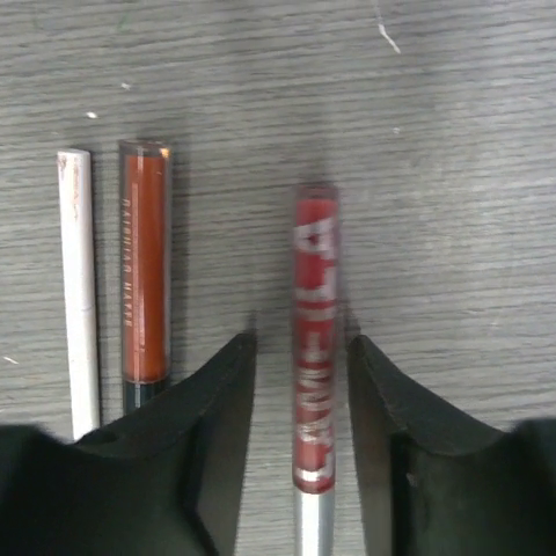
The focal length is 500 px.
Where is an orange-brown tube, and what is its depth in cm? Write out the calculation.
Position in the image: (145, 266)
Edges: (122, 277), (169, 277)
Size in the image = 169 - 122 = 47 px
Physical size ≈ 1.2 cm
Distance = focal length * physical size / size in the image = 500 * 1.2 / 47 = 12.8 cm
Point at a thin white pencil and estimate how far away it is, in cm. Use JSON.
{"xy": [77, 291], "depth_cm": 14.2}
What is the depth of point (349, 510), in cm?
17.4
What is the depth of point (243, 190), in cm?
13.5
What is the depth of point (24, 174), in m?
0.133
